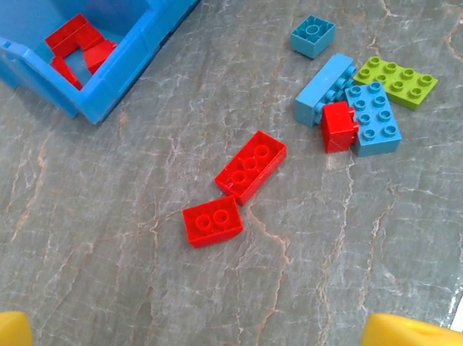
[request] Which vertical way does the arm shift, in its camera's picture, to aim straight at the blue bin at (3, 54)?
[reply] up
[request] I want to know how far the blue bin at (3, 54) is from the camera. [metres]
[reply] 0.339 m
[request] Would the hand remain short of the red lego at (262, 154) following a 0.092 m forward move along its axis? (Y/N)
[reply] Y
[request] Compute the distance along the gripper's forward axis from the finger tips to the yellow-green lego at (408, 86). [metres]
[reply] 0.250 m
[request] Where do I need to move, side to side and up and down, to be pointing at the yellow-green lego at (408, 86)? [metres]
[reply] right by 0.192 m, up by 0.037 m
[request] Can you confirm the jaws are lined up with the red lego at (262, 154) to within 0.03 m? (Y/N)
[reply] N
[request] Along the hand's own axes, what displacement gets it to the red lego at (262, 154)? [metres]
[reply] right by 0.061 m, down by 0.021 m, forward by 0.230 m
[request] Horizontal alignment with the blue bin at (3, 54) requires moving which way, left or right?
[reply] left
